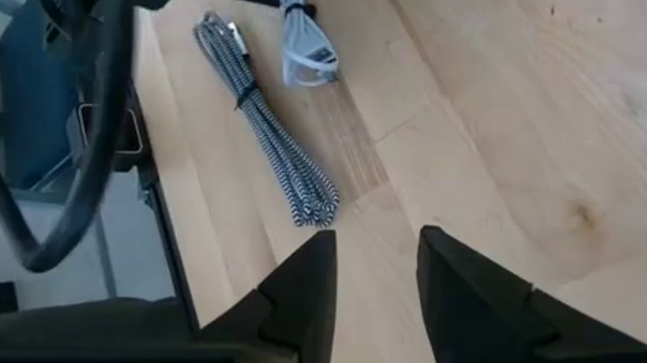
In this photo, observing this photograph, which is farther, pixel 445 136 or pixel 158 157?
pixel 158 157

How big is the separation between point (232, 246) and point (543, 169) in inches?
7.96

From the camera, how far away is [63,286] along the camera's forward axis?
2304 mm

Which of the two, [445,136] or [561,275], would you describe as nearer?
[561,275]

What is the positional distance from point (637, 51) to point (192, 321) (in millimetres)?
311

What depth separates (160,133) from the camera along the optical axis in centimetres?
37.4

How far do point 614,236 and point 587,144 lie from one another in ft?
0.121

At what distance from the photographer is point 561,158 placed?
0.191 metres

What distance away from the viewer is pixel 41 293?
2.465 m

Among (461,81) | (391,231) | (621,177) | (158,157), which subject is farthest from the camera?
(158,157)

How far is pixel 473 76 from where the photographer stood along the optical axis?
21.5 centimetres

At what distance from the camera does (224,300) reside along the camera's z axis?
1.061 ft

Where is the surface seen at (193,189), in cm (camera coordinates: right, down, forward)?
(-9.4, 0.6, 34.6)

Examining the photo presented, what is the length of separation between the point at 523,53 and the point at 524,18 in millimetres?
15

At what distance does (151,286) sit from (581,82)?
187.0cm

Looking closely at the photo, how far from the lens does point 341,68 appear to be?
263 millimetres

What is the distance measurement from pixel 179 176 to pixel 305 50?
153 mm

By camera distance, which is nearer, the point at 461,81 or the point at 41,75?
the point at 461,81

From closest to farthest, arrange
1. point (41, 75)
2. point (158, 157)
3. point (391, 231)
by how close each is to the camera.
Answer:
point (391, 231) < point (158, 157) < point (41, 75)

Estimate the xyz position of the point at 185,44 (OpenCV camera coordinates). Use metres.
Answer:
(-0.105, -0.104, 0.356)

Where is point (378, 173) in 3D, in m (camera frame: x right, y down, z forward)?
(0.028, -0.004, 0.247)

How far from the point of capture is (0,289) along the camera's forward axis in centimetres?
263.2

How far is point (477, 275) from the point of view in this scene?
0.079 metres
